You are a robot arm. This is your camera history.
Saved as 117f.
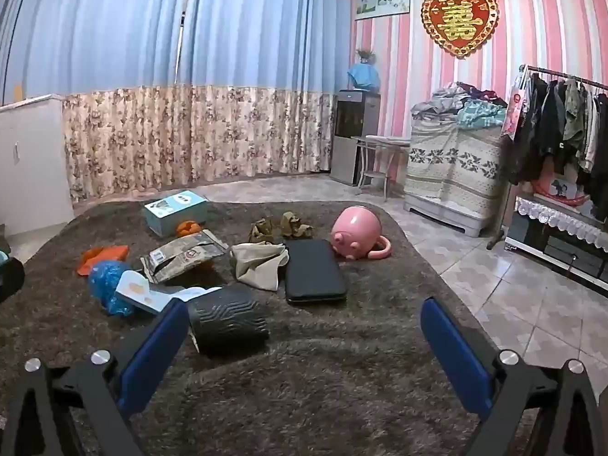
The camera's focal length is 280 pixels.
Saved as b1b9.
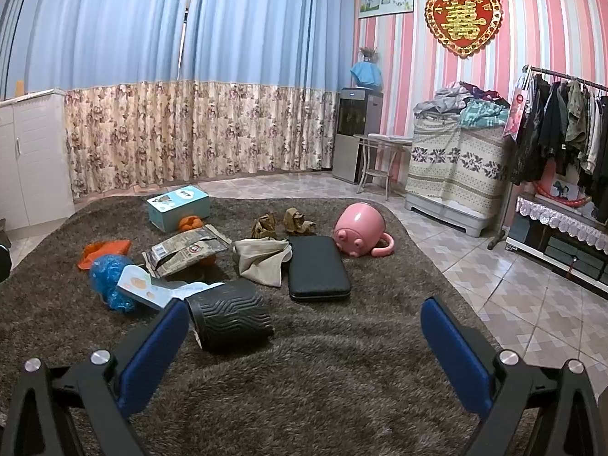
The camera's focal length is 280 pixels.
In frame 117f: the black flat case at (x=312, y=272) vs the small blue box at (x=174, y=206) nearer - The black flat case.
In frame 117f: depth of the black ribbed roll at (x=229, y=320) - 25.3 cm.
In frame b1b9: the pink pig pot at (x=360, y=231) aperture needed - 9.0 cm.
